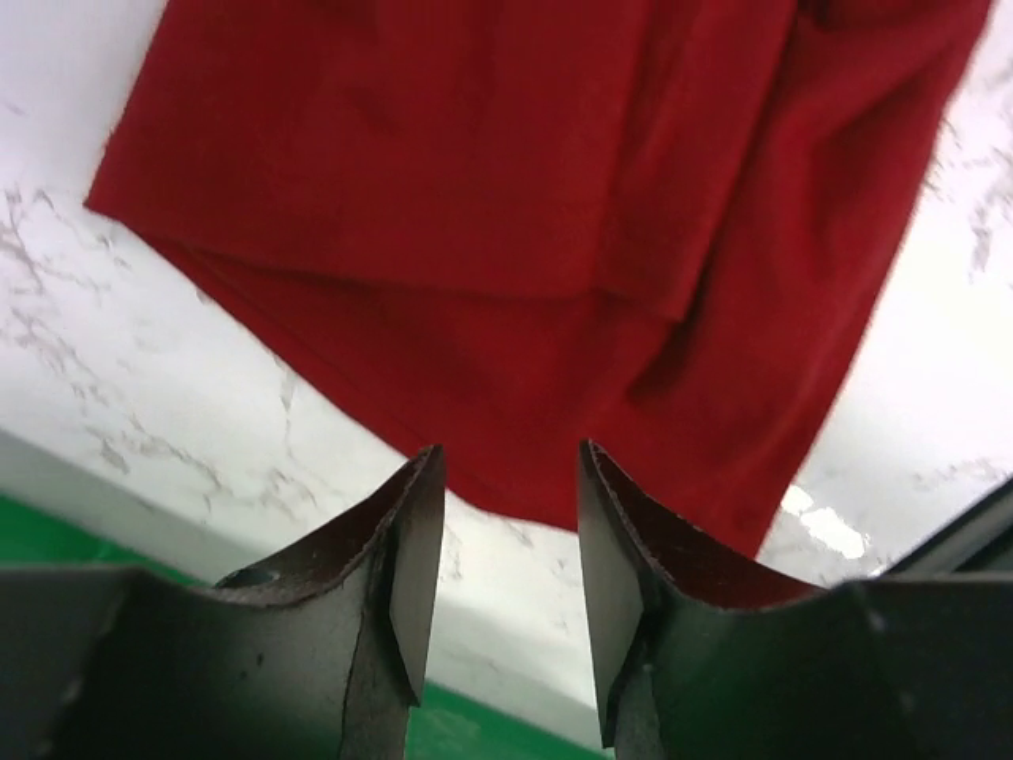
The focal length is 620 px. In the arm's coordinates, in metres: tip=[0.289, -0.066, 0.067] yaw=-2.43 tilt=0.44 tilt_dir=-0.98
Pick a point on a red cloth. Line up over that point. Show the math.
Red cloth: pixel (526, 228)
Where the gripper would land: (500, 364)
Error right in the picture ≈ 0.009 m
Error up in the picture ≈ 0.044 m
Picture right, in the arm's axes = (cos(yaw), sin(yaw)) = (cos(-2.43), sin(-2.43)) = (-0.757, -0.653)
Picture up, in the arm's axes = (-sin(yaw), cos(yaw)) = (0.653, -0.757)
Move = error right × picture right + error up × picture up = 0.009 × (-0.757, -0.653) + 0.044 × (0.653, -0.757) = (0.022, -0.039) m
Goal = tip + move = (0.289, -0.066) + (0.022, -0.039) = (0.311, -0.105) m
Distance to move = √(0.022² + (-0.039)²) = 0.045 m
Already lined up (within 0.02 m)? 0.045 ≥ 0.02, so no
